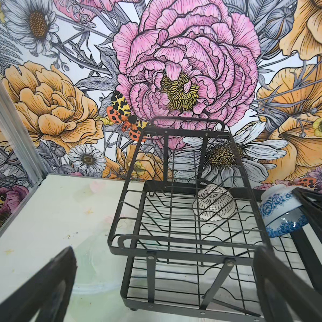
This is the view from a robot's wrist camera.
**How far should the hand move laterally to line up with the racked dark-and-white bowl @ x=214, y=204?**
12.5 cm right

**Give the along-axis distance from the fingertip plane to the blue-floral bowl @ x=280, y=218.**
Around 15.8 cm

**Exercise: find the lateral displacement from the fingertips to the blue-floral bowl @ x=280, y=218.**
19.1 cm right

